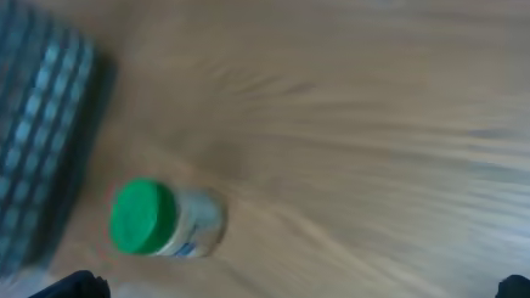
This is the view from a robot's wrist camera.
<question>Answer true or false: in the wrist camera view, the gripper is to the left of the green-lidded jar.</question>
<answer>False.</answer>
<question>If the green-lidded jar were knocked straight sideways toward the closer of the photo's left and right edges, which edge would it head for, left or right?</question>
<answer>Left.</answer>
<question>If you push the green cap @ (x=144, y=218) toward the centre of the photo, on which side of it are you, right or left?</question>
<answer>Left.</answer>
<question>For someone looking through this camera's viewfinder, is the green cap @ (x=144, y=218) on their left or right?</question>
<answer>Left.</answer>
